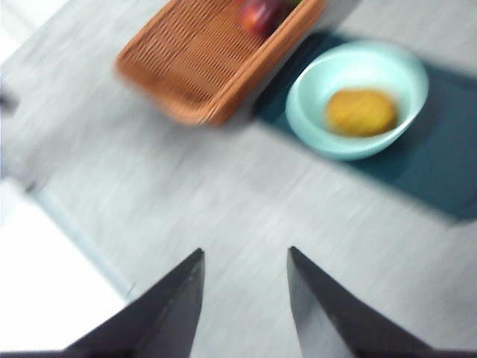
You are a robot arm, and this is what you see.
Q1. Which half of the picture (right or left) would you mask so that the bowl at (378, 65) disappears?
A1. right

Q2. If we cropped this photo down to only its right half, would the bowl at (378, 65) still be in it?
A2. yes

